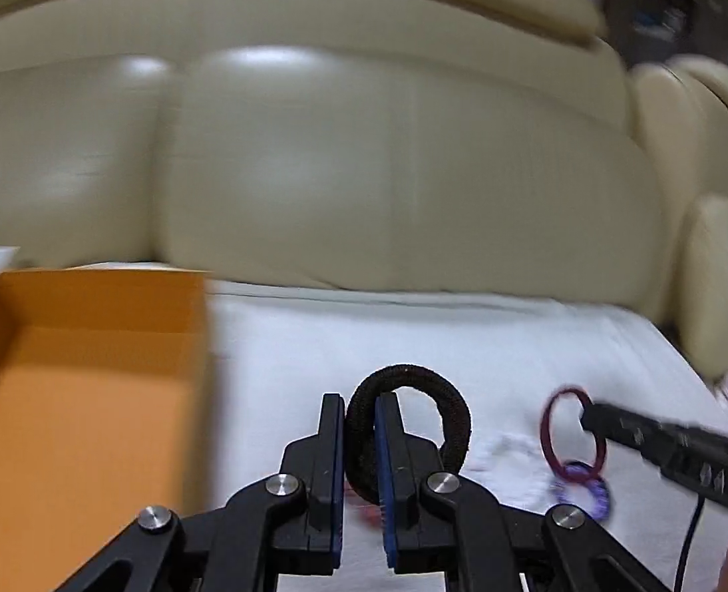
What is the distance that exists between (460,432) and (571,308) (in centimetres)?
40.5

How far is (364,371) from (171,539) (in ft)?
0.87

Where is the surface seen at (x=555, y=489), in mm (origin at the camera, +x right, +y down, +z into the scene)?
(138, 138, 247)

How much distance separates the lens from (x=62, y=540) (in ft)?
0.51

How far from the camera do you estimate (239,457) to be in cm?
23.3

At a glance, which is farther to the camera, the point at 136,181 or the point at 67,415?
the point at 136,181

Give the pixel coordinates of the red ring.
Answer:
(546, 429)

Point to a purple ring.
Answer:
(583, 492)

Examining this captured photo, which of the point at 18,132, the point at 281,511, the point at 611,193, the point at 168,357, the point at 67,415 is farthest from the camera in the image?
the point at 611,193

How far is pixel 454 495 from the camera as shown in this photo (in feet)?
0.23

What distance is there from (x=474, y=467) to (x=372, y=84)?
367 millimetres

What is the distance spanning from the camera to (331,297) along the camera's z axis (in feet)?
1.27

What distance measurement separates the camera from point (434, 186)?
0.39 meters

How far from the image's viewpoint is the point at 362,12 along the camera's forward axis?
44.4 cm

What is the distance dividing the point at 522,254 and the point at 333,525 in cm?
40.9

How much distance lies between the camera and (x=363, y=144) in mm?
377

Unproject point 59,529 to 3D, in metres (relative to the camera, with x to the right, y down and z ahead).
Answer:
(-0.177, 0.136, 0.159)

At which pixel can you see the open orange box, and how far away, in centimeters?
(40, 409), 21.5 centimeters

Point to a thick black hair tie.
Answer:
[443, 395]

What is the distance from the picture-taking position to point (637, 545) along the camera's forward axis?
0.21m

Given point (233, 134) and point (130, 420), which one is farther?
point (233, 134)
